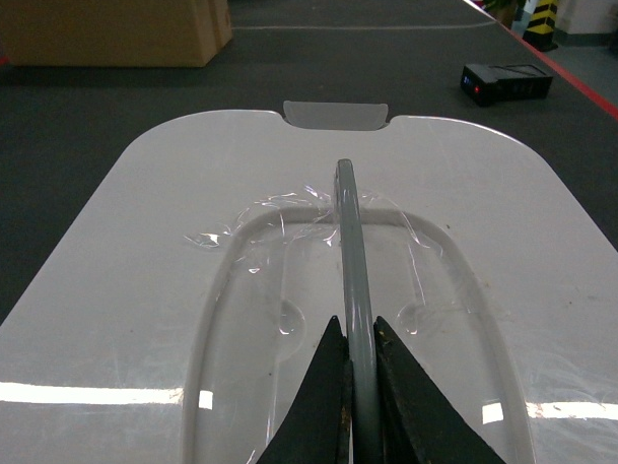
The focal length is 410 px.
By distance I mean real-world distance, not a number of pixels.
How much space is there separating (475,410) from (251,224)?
0.109m

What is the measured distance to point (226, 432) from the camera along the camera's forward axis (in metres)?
0.113

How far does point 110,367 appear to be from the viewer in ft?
0.409

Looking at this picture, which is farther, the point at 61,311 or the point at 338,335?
the point at 61,311

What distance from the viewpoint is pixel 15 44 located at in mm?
939

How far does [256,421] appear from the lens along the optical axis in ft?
0.377

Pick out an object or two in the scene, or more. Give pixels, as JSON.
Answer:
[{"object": "brown cardboard carton", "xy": [110, 25]}]

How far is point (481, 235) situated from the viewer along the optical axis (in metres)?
0.173

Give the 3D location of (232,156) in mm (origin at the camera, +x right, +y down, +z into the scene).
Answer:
(-39, -39, 214)

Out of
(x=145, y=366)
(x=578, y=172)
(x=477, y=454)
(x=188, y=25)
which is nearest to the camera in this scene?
(x=477, y=454)

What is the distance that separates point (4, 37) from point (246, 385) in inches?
44.92

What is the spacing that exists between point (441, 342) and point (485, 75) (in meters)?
0.745

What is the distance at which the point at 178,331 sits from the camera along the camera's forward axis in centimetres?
13.4

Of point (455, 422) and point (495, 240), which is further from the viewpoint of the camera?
point (495, 240)

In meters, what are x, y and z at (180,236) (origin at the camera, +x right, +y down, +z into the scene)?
(-0.053, 0.002, 0.170)

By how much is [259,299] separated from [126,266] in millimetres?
53

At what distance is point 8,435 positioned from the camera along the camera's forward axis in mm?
111

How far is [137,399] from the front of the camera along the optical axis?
0.116 m
